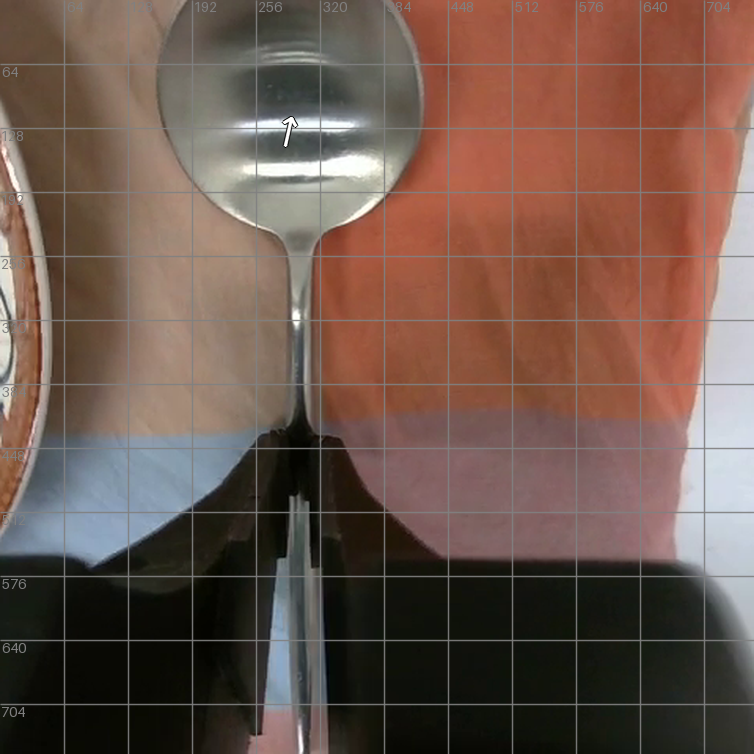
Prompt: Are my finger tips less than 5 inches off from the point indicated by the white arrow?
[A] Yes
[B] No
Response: [A]

